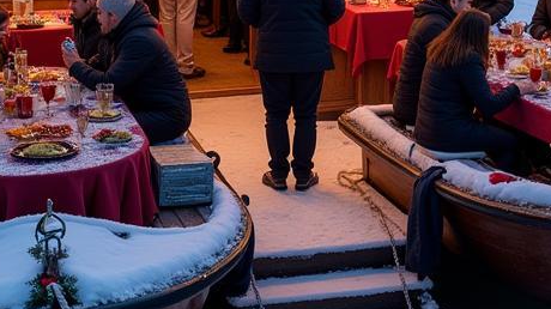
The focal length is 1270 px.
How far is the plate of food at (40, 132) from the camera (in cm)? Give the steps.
Opposite edges: (6, 133), (72, 129)
Actual size ≈ 36.9 cm
Size in the image = √((72 − 6)² + (133 − 129)²) = 66 px
Depth = focal length × actual size / size in the image = 1270 × 36.9 / 66 = 710.0 cm
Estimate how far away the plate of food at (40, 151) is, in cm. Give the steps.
Opposite edges: (11, 152), (79, 151)
Actual size ≈ 35.7 cm
Size in the image = √((79 − 11)² + (152 − 151)²) = 68 px
Depth = focal length × actual size / size in the image = 1270 × 35.7 / 68 = 666.8 cm
